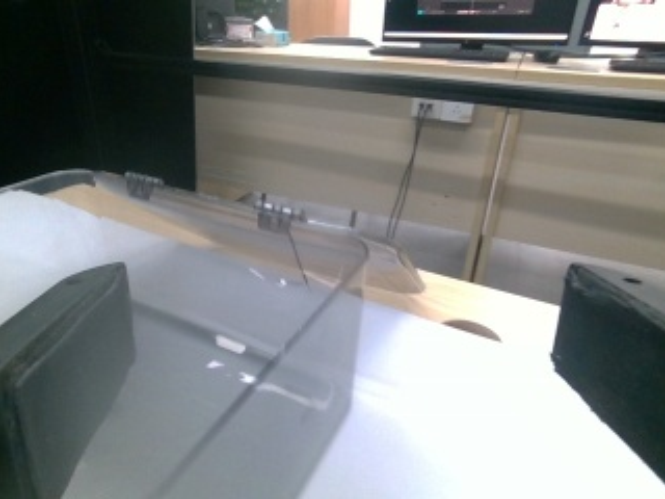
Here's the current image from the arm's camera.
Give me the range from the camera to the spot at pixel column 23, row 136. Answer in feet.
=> 4.1
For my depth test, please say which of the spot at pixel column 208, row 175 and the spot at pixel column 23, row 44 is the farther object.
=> spot at pixel column 208, row 175
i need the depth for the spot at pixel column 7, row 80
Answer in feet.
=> 3.9
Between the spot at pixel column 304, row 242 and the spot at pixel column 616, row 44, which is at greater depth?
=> spot at pixel column 616, row 44
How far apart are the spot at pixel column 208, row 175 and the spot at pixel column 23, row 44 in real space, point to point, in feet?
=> 2.4
